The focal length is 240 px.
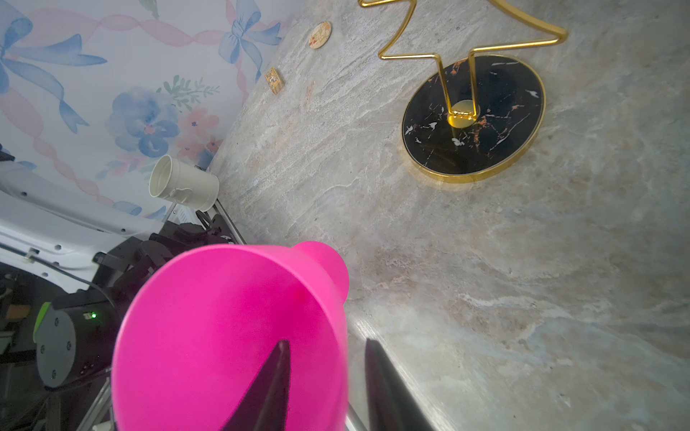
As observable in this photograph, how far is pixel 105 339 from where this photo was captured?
0.21m

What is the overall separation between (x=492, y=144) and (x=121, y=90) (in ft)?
2.23

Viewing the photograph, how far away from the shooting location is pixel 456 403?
0.26 m

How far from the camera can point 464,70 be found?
1.025 feet

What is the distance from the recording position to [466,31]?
1.129 feet

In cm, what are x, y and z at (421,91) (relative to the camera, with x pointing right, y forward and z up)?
(13.3, 33.9, 16.3)

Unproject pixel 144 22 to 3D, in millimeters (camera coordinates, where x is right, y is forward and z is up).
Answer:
(-356, 473, 355)

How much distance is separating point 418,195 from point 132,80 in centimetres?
61.2

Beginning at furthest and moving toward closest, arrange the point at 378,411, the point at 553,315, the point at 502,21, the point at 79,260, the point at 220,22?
the point at 220,22 > the point at 502,21 > the point at 79,260 > the point at 553,315 > the point at 378,411

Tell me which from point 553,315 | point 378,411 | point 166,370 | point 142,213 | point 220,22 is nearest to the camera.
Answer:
point 378,411

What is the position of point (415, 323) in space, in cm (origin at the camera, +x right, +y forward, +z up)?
(10.9, 29.5, -12.4)

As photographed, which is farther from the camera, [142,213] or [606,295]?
[142,213]

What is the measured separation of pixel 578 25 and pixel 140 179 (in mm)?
849

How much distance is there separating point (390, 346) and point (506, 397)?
11.9 cm

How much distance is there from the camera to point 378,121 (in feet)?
1.28

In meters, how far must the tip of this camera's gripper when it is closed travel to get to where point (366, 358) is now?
0.02

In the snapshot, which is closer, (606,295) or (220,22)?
(606,295)

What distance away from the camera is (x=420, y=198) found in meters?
0.33

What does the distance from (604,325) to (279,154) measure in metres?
0.50

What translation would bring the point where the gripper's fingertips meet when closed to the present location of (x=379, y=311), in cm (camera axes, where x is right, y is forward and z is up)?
(7.1, 22.7, -7.0)

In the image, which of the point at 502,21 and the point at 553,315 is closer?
the point at 553,315

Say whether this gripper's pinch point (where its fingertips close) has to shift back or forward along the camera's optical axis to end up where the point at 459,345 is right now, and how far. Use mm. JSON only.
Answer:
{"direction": "forward", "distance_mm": 172}

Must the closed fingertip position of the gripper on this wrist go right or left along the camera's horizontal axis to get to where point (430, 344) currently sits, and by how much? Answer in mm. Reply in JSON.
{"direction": "right", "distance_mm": 123}

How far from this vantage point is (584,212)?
237 millimetres

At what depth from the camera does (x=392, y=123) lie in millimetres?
376

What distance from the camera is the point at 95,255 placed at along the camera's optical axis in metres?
0.28

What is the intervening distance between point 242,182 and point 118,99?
0.30m
